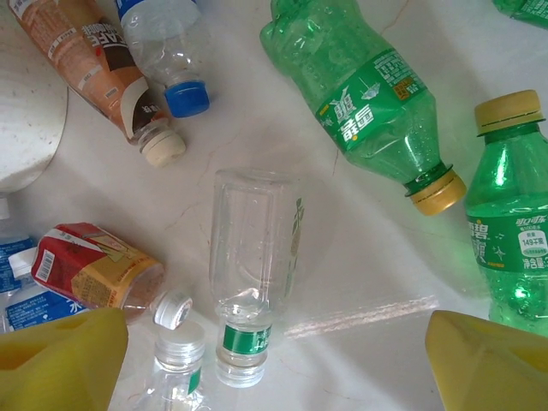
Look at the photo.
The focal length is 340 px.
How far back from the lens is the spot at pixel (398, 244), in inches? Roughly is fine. 10in
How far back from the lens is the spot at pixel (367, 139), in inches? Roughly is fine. 8in
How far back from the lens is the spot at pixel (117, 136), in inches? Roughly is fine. 12in
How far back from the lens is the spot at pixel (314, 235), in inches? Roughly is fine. 10in
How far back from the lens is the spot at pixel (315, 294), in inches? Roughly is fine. 11in
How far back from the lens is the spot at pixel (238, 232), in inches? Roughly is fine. 9in
